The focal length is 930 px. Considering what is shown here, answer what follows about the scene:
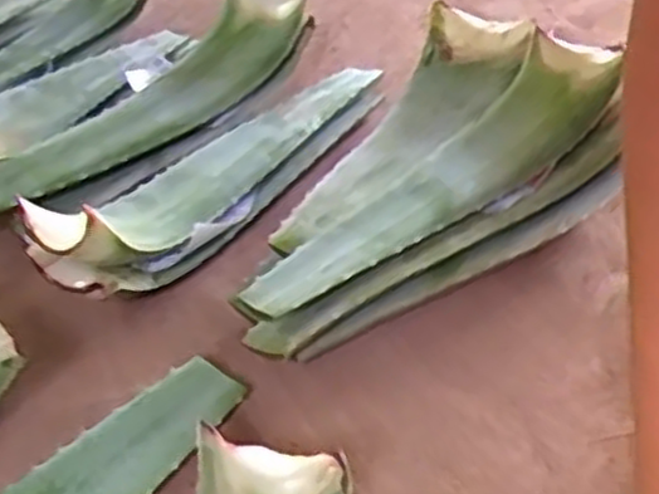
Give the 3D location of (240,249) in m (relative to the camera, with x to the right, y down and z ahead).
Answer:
(-0.074, 0.002, 0.771)

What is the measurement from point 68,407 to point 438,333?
0.901ft

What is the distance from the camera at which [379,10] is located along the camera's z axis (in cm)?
114.4

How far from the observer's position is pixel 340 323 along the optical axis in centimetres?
64.9

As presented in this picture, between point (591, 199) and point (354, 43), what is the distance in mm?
434

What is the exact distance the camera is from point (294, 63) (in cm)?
96.2

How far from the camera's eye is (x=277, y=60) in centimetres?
94.6

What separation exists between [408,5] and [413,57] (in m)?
0.120

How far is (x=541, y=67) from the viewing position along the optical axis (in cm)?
81.6

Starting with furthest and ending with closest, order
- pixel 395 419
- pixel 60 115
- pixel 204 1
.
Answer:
1. pixel 204 1
2. pixel 60 115
3. pixel 395 419

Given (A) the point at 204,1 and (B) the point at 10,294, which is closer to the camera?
(B) the point at 10,294

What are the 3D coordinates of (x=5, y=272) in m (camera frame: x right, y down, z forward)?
(-0.278, 0.022, 0.797)

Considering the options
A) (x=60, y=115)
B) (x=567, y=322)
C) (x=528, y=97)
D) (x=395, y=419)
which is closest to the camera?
(x=395, y=419)

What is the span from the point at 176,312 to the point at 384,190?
19.2 cm

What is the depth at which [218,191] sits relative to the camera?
787 mm

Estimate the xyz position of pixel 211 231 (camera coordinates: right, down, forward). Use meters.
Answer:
(-0.094, -0.012, 0.745)

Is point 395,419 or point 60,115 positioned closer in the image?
point 395,419

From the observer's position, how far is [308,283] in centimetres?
65.9

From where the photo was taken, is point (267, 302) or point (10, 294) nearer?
point (267, 302)

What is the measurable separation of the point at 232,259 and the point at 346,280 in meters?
0.139

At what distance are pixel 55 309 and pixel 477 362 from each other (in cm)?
32.9

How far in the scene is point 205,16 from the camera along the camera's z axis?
1.235 metres

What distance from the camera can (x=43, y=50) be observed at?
1.035 m
